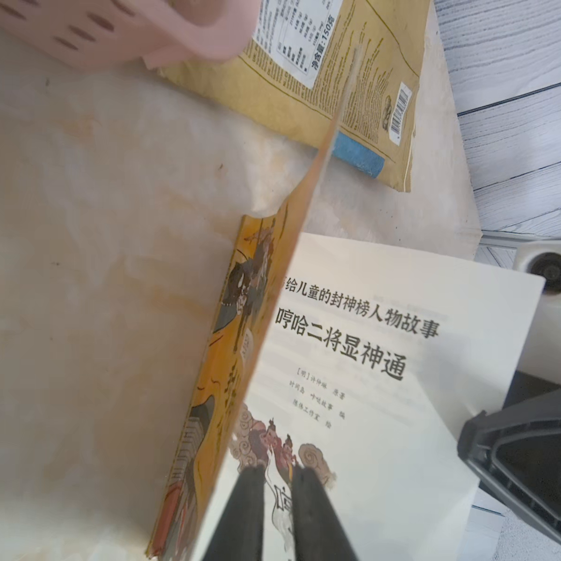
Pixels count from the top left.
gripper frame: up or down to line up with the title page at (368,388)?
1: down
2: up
1

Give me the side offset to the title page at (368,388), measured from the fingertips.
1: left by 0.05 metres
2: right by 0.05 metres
2

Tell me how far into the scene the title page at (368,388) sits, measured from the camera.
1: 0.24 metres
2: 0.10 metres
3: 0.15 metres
3

